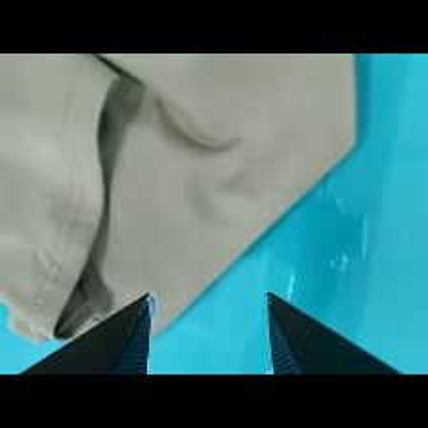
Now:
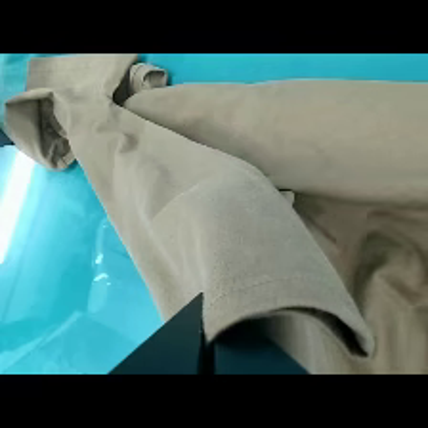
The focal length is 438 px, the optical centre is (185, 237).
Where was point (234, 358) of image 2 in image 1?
on the gripper
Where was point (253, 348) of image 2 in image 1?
on the gripper
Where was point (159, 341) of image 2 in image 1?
on the gripper
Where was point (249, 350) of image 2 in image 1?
on the gripper
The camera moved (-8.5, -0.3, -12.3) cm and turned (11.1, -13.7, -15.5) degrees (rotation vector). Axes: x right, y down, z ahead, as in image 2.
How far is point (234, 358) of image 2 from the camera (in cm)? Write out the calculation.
Same point in image 1: it moves with the camera, so can't triangulate
Depth by eye ≈ 13.4 cm
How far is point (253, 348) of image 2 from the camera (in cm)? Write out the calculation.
Same point in image 1: it moves with the camera, so can't triangulate
Depth by eye ≈ 13.8 cm
